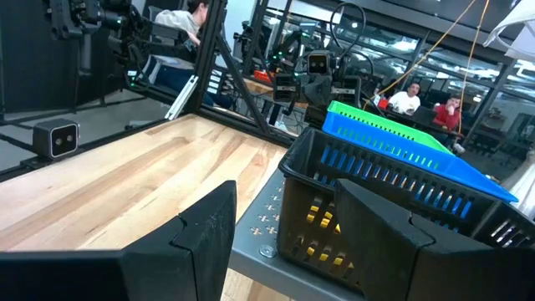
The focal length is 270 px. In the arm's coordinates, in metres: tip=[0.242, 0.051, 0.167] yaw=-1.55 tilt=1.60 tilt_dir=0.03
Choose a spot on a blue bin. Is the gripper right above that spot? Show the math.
Blue bin: at (361, 134)
Going straight down, the gripper lands: below the image
Gap right in the image ≈ 0.104 m
Gap up in the image ≈ 0.205 m
Image right, in the arm's axes = (cos(yaw), sin(yaw)) = (cos(-1.55), sin(-1.55)) = (0.021, -1.000)
Image up, in the arm's axes = (-sin(yaw), cos(yaw)) = (1.000, 0.021)
Move = gap right × image right + gap up × image up = 0.104 × (0.021, -1.000) + 0.205 × (1.000, 0.021) = (0.207, -0.100) m
New position = tip + move = (0.242, 0.051) + (0.207, -0.100) = (0.449, -0.049) m
Length of the move = √(0.207² + (-0.100)²) = 0.230 m
Lined up (within 0.02 m)? 0.230 ≥ 0.02, so no
